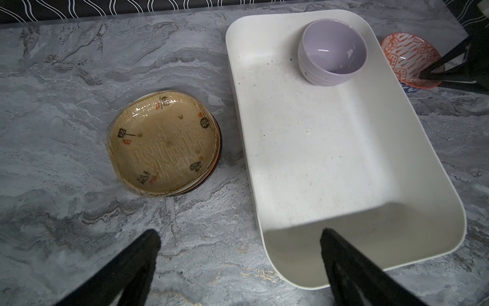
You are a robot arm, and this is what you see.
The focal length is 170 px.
A grasp on the lavender bowl near (x=331, y=51) requires a jaw opening of about 11.5 cm.
